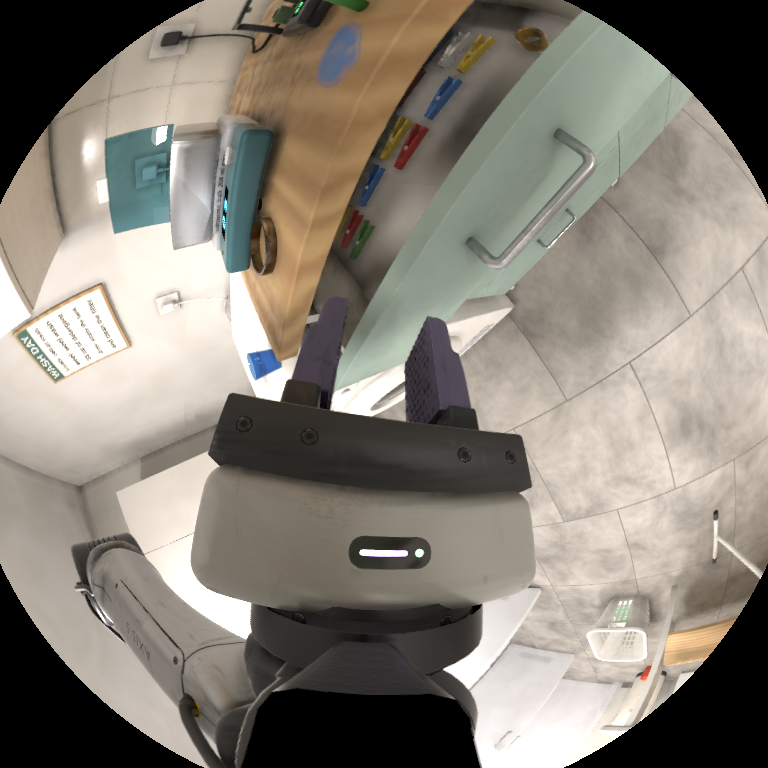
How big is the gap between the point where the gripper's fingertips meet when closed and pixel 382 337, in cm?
13.6

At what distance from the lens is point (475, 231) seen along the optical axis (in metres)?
0.168

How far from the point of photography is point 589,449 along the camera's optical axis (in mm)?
785

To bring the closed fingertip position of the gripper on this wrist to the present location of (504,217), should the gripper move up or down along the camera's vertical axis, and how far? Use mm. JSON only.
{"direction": "up", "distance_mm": 114}

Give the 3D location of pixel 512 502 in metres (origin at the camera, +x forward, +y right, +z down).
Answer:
(0.063, 0.037, 0.035)

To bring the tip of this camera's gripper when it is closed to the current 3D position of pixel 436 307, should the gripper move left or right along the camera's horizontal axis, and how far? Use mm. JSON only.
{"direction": "right", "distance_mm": 61}

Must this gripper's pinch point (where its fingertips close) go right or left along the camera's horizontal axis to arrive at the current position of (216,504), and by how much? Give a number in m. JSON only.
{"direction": "left", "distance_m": 0.036}

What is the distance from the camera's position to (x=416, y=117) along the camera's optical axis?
200mm

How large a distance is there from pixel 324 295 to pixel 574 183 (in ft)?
1.125

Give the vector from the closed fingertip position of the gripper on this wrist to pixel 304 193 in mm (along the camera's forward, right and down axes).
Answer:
(24, -60, -123)

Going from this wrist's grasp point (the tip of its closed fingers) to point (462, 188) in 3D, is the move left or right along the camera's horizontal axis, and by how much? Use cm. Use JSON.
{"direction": "right", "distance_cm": 5.0}

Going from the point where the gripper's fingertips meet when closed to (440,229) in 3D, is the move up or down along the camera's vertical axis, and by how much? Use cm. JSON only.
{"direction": "up", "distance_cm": 7.8}

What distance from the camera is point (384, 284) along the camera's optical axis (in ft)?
0.656

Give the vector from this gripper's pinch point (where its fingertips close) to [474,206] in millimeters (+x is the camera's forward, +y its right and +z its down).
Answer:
(9, 64, -96)

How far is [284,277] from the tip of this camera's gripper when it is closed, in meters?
0.155

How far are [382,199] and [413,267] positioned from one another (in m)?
0.221

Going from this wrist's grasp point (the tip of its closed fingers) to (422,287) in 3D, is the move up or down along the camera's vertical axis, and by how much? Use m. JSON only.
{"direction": "up", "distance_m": 0.059}

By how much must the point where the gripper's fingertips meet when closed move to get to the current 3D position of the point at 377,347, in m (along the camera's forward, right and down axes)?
(0.152, -0.005, -0.015)

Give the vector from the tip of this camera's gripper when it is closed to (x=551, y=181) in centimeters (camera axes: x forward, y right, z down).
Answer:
(0.8, 14.7, -15.0)

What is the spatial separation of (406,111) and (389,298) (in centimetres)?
30.0
